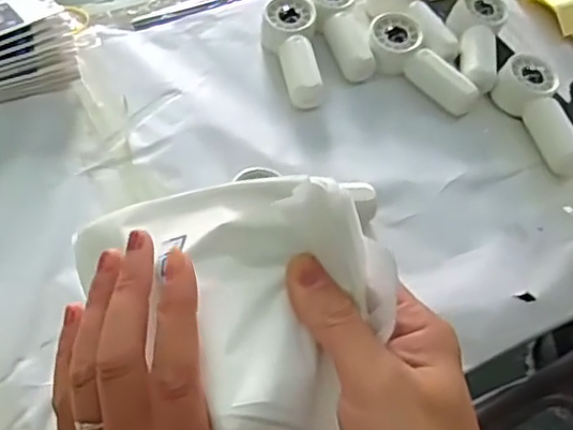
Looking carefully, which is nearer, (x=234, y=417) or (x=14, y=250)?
(x=234, y=417)

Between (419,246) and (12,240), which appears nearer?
(12,240)

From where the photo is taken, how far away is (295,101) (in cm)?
55.7

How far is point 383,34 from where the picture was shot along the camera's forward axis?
0.59 m

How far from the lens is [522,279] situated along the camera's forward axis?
0.50 meters

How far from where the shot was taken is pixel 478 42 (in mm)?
603

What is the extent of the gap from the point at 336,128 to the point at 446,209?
0.11 metres

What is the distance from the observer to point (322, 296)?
293 millimetres

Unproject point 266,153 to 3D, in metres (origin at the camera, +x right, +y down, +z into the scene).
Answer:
(-0.017, -0.049, 0.528)

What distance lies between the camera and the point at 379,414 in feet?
0.88

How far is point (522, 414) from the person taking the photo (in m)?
0.93

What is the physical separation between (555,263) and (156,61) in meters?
0.36

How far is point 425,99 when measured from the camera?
593 mm

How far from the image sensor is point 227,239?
304mm

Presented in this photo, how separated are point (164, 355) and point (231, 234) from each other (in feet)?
0.22

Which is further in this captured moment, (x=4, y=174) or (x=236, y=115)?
(x=236, y=115)

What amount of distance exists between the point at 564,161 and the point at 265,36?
277mm

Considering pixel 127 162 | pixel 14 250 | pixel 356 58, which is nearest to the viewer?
pixel 14 250

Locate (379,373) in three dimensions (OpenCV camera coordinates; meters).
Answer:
(0.037, 0.064, 0.272)

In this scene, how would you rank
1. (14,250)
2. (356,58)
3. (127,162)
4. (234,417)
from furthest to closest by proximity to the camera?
1. (356,58)
2. (127,162)
3. (14,250)
4. (234,417)

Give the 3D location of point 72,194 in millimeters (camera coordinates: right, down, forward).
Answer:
(-164, -16, 488)

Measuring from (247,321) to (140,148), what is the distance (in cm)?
26.9

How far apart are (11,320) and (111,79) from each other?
226mm
